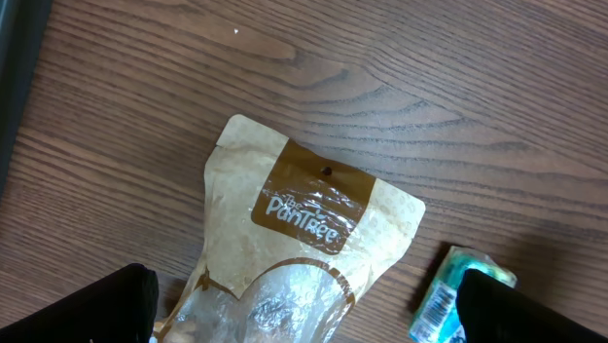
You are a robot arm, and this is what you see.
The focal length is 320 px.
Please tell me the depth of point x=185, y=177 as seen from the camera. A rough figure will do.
9 inches
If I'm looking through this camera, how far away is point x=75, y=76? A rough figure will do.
9 inches
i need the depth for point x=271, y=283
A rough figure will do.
9 inches
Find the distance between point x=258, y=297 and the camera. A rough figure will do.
8 inches
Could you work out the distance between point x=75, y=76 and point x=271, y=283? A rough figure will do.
8 inches
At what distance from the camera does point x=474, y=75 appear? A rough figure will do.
9 inches
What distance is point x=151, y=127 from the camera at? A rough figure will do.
9 inches
